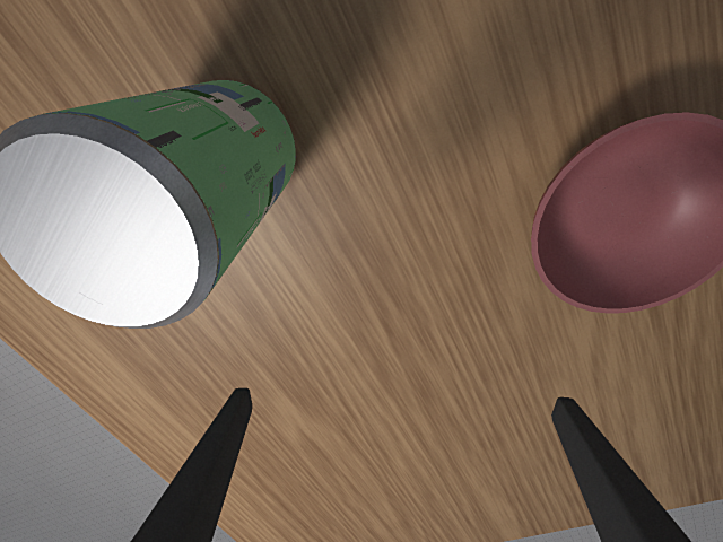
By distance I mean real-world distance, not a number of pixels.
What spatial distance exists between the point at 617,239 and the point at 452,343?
0.118 metres

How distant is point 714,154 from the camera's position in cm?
18.7

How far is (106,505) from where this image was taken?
62.11 inches

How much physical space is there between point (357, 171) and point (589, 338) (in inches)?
7.51

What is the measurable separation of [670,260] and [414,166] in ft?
0.493

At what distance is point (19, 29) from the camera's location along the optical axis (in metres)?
0.193

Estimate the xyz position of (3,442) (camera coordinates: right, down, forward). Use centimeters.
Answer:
(-127.3, 60.9, 141.0)

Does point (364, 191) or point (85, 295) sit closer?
point (85, 295)

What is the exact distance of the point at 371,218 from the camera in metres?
0.232

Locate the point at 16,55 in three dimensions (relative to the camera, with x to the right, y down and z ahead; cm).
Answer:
(-17.4, -10.8, 19.9)

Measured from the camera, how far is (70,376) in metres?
0.310

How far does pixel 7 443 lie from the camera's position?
1.412 m

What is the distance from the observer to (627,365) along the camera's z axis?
27.6 centimetres

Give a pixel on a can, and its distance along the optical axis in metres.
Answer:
(140, 198), 0.102 metres

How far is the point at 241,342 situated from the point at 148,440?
151 mm

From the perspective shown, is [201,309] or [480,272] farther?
[201,309]

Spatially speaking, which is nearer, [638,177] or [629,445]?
[638,177]

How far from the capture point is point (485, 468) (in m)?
0.339

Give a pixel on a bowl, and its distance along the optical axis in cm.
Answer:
(634, 216), 21.9 cm
